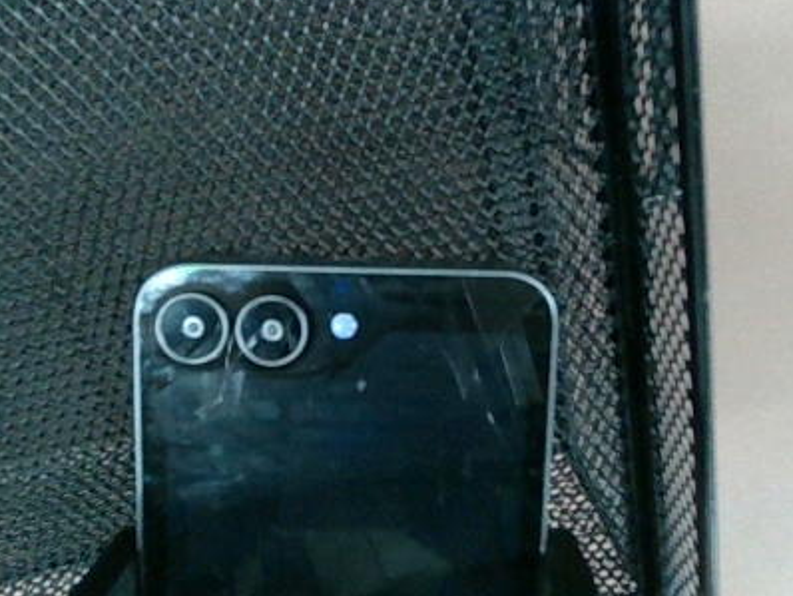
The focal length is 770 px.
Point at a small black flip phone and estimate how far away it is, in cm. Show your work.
Location: (345, 487)
Edges: (138, 489), (548, 489)
Apparent size = 548 - 138 = 410 px
True size ≈ 7.2 cm
Depth = focal length × true size / apparent size = 770 × 7.2 / 410 = 13.5 cm
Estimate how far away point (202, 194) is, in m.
0.259
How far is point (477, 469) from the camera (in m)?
0.135
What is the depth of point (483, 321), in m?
0.129
